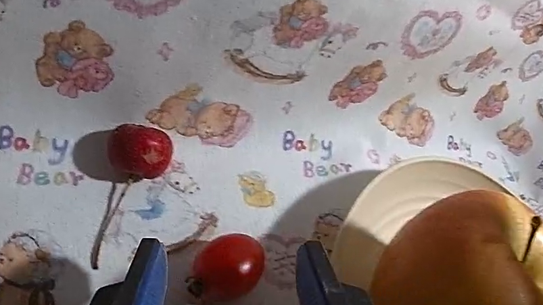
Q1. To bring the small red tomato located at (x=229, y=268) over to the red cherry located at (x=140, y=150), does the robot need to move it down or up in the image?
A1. up

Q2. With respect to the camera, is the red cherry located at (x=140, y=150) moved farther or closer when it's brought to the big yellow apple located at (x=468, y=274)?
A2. closer

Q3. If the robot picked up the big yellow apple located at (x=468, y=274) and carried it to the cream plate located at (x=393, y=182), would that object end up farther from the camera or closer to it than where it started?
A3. farther

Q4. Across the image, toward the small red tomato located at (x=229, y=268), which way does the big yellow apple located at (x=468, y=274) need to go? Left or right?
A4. left

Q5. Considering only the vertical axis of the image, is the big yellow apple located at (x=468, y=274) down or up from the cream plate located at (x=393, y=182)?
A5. down

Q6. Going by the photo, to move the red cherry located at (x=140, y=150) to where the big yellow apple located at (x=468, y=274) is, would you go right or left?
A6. right

